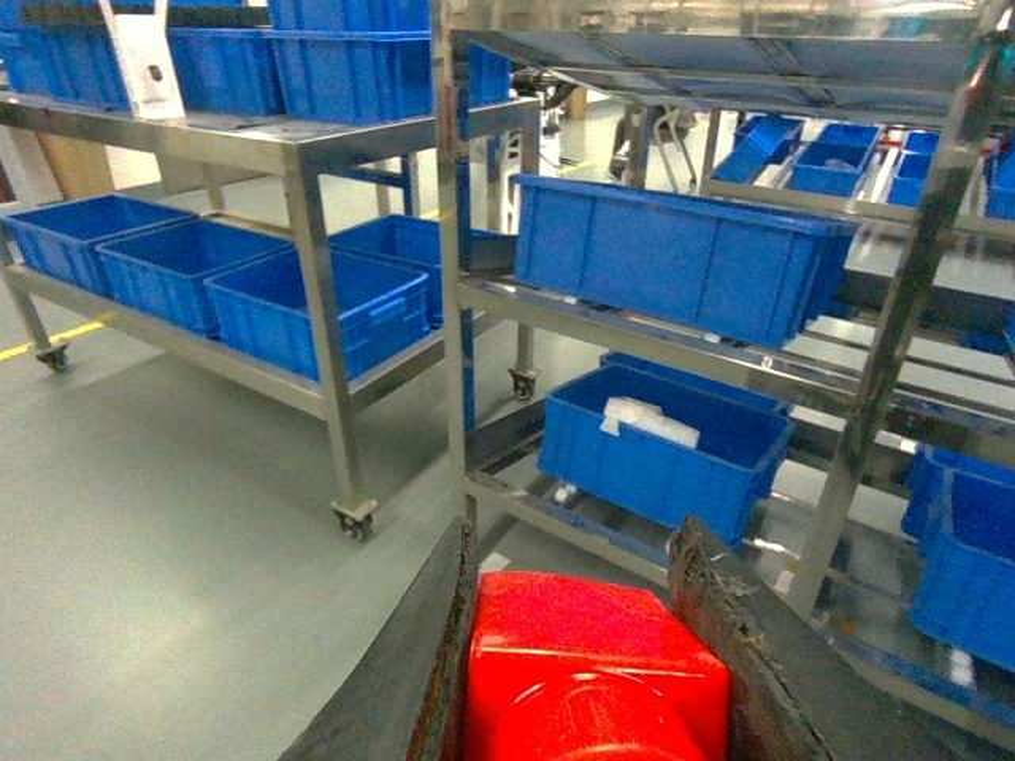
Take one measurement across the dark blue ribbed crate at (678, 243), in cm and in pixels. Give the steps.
Real size ≈ 17.3 cm
Edges: (666, 317), (686, 197)
Size in the image = √((686 - 666)² + (317 - 197)²) = 122 px
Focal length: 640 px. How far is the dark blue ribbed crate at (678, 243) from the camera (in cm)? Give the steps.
Distance = focal length · real size / size in the image = 640 · 17.3 / 122 = 90.8 cm
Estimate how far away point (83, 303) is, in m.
1.802
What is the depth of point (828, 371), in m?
0.835
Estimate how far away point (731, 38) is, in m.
0.718
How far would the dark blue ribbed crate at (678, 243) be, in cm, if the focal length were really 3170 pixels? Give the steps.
Distance = focal length · real size / size in the image = 3170 · 17.3 / 122 = 449.5 cm
